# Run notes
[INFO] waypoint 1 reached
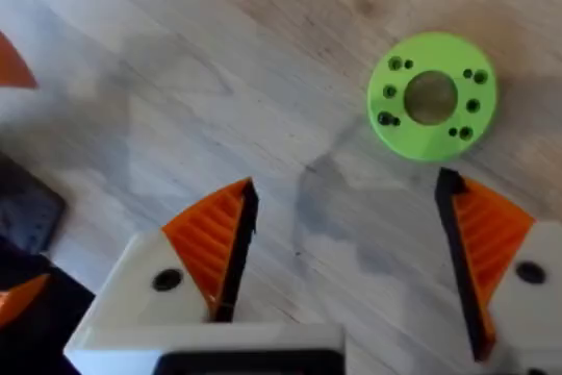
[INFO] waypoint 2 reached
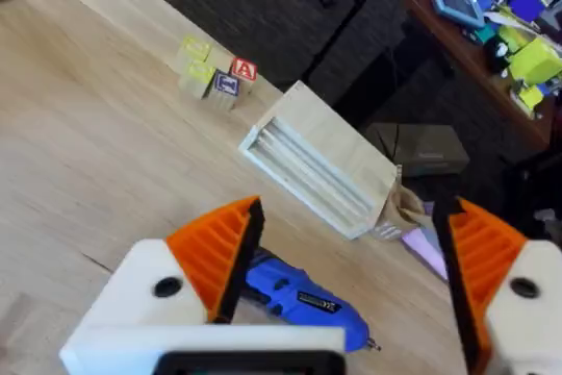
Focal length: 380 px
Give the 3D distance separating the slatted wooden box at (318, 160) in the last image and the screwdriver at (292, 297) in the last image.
about 17.2 cm

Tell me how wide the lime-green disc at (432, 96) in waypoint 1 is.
about 9.2 cm

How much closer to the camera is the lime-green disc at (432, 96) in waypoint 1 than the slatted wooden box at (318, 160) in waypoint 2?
18.3 cm

